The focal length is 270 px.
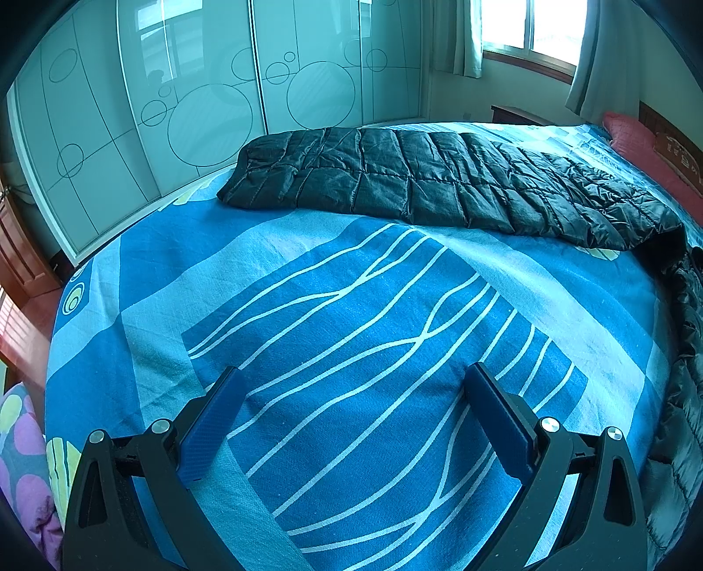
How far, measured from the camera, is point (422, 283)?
5.22 inches

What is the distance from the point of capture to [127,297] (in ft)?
0.408

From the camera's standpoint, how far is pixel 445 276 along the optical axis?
0.134 m

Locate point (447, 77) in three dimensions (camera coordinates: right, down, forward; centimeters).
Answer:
(75.7, -172.3, 153.0)

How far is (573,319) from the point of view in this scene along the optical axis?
0.356 feet

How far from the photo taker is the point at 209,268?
0.449 feet

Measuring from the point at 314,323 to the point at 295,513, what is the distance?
7.9 cm

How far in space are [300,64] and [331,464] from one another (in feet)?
6.027

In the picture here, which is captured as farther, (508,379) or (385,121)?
(385,121)

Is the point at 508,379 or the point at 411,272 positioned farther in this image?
the point at 411,272

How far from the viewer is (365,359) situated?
10.6 cm

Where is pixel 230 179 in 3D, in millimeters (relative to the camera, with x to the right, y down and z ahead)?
(-103, -95, 194)

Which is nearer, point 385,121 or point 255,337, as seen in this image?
point 255,337

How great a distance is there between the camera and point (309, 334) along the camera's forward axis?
11.3cm

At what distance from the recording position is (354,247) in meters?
0.149

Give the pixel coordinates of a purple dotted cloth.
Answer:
[22, 448]

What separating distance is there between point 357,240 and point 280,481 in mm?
126

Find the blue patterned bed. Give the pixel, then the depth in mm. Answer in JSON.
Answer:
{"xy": [352, 316], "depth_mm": 119}
